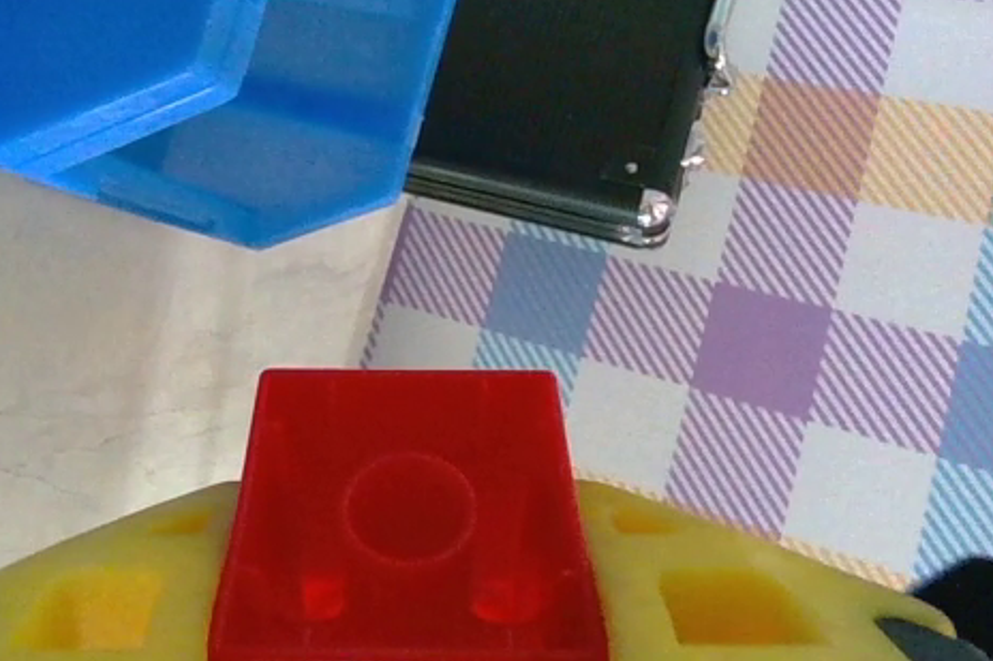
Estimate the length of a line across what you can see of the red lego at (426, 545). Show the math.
True size ~ 3.0 cm
Edges: (230, 545), (585, 545)
Size in the image = 585 - 230 = 355 px
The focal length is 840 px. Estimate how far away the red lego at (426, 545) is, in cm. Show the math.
Distance from the camera = focal length * true size / size in the image = 840 * 3.0 / 355 = 7.1 cm
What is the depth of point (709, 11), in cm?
48.1
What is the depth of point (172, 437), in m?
0.448
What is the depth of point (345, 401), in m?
0.080
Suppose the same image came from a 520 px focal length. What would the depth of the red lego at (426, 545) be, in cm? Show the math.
Distance from the camera = focal length * true size / size in the image = 520 * 3.0 / 355 = 4.4 cm
